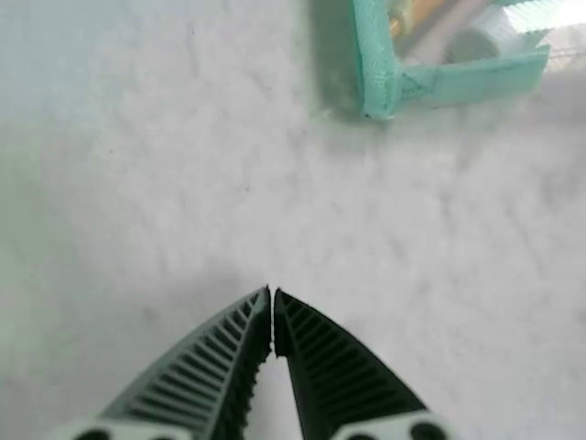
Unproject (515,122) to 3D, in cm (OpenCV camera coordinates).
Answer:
(10.1, -4.6, 18.8)

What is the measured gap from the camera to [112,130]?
0.203 m

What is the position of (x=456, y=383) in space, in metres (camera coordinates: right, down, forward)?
(0.070, 0.069, 0.179)

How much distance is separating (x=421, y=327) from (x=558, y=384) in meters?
0.061

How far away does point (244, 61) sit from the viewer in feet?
0.658

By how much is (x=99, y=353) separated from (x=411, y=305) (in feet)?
0.474

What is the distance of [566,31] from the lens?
7.20 inches

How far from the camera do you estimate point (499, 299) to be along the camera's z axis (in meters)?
0.181

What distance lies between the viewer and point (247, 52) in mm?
201

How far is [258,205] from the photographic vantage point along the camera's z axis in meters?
0.194

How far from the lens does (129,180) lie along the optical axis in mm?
200

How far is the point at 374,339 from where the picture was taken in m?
0.184

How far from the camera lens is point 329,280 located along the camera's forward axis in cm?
18.8

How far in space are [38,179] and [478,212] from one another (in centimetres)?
20.9

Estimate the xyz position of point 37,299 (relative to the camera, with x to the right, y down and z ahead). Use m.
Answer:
(-0.121, 0.036, 0.197)

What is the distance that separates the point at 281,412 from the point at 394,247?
89 mm

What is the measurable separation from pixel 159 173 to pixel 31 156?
6.6 centimetres

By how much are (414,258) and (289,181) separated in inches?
2.65
